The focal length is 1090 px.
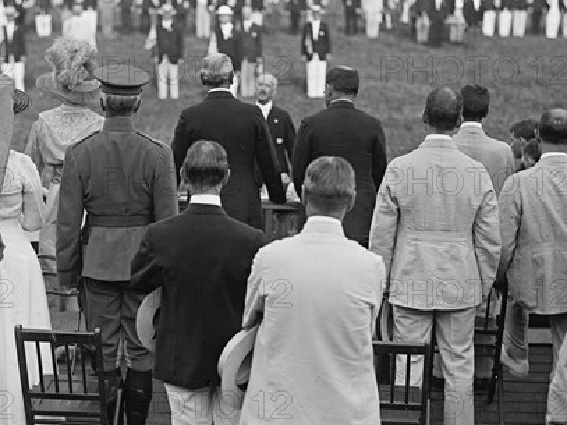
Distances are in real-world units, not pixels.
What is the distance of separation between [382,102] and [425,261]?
42.8ft

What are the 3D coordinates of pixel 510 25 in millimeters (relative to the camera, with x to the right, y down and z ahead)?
(5298, -4358, 25898)

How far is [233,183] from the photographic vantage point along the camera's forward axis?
6.69m

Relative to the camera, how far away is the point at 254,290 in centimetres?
401

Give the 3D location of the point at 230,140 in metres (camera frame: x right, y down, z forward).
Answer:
(-0.32, -0.43, 6.55)

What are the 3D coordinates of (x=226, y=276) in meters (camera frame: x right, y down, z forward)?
(-0.23, 0.26, 4.43)

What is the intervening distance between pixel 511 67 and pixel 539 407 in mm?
16181

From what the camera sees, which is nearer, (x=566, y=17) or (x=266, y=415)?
(x=266, y=415)

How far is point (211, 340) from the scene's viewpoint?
14.7 feet

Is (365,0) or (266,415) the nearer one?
(266,415)

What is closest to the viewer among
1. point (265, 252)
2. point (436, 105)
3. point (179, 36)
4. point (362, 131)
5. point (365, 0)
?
point (265, 252)

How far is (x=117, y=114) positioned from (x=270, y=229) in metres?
2.63

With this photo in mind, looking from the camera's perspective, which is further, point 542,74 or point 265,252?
point 542,74

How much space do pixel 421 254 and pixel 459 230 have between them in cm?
21

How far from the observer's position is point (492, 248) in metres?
5.36

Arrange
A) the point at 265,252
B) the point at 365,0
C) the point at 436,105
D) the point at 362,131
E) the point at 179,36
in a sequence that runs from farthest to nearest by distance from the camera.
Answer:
the point at 365,0 > the point at 179,36 > the point at 362,131 > the point at 436,105 > the point at 265,252

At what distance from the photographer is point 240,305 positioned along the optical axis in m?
4.50

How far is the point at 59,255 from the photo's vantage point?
5.39 metres

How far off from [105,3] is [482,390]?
20.1 meters

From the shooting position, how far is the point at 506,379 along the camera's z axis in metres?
6.75

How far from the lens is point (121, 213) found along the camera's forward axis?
538 cm

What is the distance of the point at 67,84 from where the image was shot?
6.17 m

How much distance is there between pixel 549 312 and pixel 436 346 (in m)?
0.65
